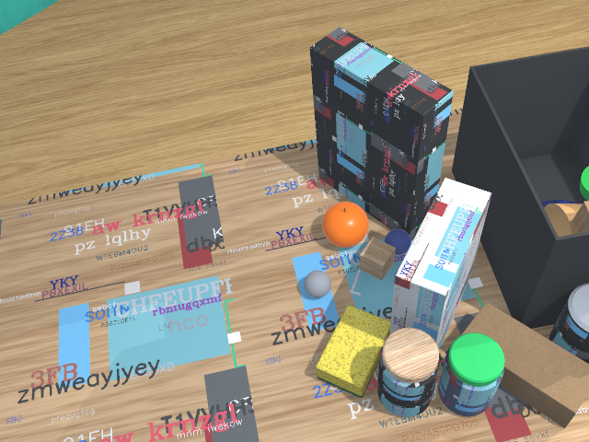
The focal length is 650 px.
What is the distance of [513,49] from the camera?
258.4cm

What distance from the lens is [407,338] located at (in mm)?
773

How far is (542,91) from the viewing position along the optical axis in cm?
96.0

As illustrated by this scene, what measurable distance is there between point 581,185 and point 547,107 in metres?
0.181

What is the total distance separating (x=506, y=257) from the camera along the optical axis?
892 millimetres

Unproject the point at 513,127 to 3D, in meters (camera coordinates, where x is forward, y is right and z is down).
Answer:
(1.013, 0.340, -0.145)

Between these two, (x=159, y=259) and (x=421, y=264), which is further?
(x=159, y=259)

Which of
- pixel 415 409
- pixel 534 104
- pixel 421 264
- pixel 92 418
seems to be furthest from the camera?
pixel 534 104

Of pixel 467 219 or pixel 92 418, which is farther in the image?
pixel 92 418

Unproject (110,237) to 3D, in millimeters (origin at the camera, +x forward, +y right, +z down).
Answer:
(1053, -297, 26)

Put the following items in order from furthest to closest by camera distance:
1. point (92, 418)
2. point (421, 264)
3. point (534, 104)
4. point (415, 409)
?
point (534, 104), point (92, 418), point (415, 409), point (421, 264)

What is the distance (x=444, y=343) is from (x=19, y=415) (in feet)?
1.928

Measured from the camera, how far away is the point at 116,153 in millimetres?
2414

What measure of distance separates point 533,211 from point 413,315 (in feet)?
0.617

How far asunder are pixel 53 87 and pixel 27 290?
6.154ft

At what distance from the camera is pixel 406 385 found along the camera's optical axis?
758mm

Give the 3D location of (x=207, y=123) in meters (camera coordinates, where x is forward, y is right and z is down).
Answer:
(2.469, -0.330, -0.368)

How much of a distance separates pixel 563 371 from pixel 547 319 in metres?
0.096

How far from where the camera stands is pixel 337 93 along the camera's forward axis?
0.894 m

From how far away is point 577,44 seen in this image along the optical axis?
2571 mm

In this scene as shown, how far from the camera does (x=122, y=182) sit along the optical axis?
3.677 ft

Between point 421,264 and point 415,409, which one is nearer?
point 421,264

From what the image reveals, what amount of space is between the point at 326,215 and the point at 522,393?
365 millimetres
